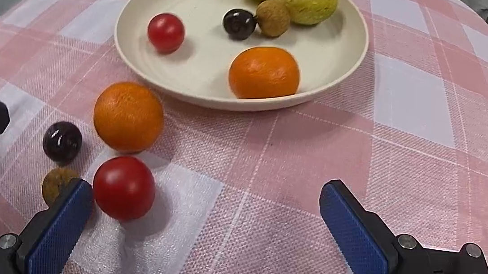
A vertical line starts at the photo's centre and slides sideways. To cross the red tomato at (166, 32) before reaching a side edge, which way should it slide, right or left? Left.
After the red tomato at (166, 32) and the brown longan trade places, the red tomato at (166, 32) ends up on which side of where it started in the image, left or right? Right.
